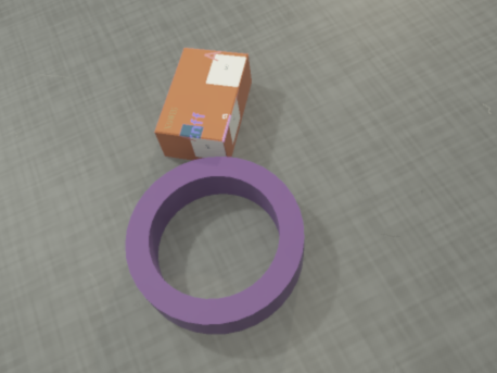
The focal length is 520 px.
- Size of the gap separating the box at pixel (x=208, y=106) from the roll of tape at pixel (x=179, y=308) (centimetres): 0.7
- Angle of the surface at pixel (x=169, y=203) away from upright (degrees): 1
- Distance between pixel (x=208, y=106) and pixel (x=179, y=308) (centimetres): 12.9
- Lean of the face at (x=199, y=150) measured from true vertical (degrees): 0
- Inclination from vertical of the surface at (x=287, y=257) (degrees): 90
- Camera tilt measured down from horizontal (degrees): 61
